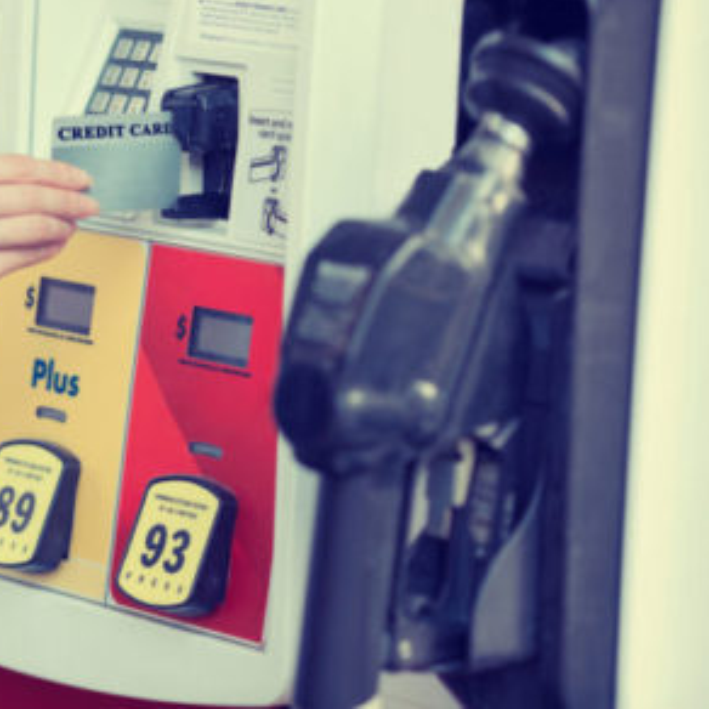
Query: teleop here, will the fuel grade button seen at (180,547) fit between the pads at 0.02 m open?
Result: no
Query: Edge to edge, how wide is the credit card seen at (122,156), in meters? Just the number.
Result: 0.08
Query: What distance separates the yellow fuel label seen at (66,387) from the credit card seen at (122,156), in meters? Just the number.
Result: 0.17
